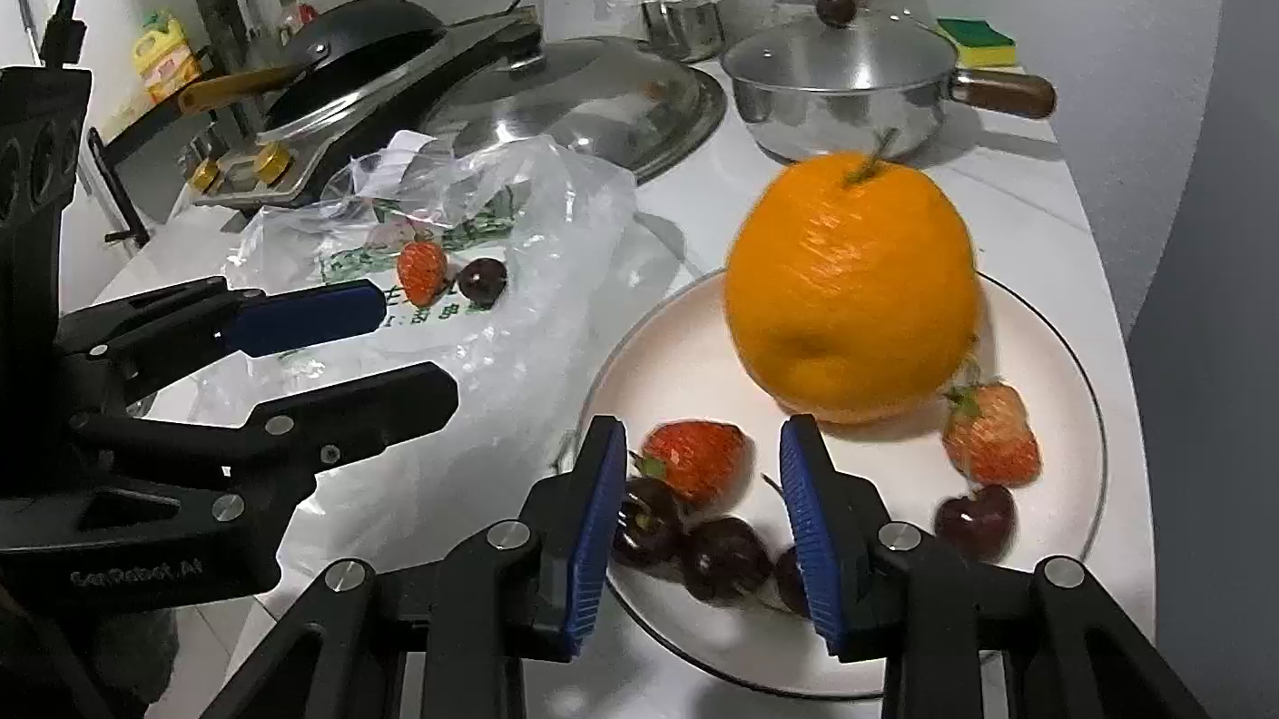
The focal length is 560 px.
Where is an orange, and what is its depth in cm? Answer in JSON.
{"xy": [848, 285], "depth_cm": 15.7}
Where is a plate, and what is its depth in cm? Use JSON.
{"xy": [676, 368], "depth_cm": 23.0}
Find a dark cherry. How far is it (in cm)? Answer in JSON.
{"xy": [974, 523], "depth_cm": 14.2}
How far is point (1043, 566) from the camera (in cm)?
6.5
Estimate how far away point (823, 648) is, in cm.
13.8
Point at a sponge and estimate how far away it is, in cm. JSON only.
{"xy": [979, 44], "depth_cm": 46.4}
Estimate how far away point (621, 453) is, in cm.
11.0
